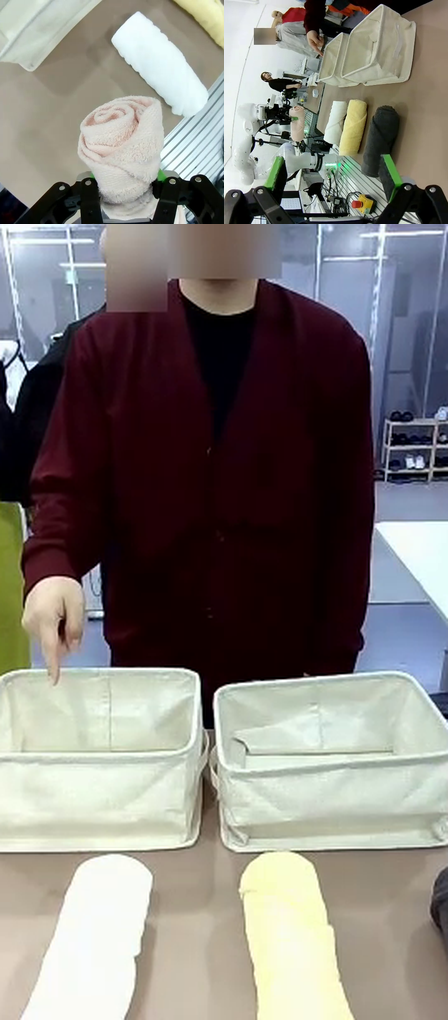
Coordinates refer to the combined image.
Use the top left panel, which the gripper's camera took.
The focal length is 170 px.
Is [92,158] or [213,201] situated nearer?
[213,201]

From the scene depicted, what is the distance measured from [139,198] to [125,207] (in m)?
0.013

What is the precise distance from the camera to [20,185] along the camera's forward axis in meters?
0.371

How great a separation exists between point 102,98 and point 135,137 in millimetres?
251

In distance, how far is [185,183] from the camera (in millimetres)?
99

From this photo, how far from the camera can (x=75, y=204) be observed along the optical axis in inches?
3.81

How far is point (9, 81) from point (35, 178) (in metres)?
0.242

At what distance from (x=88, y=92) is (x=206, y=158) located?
46.4cm

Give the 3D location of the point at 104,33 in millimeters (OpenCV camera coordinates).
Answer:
(-18, -164, 330)

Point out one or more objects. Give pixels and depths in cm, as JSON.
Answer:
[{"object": "pale pink towel", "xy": [122, 140], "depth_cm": 10.5}]

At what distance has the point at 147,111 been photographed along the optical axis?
11.1 cm

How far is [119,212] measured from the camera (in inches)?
4.39

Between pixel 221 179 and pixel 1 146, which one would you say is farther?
pixel 221 179

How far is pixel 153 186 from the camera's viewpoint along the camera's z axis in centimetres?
11.1

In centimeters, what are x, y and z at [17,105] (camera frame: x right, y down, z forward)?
(-21.8, -1.5, 34.7)

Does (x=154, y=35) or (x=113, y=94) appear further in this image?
(x=113, y=94)

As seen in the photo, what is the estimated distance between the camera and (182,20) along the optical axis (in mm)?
325

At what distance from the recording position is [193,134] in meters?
0.504
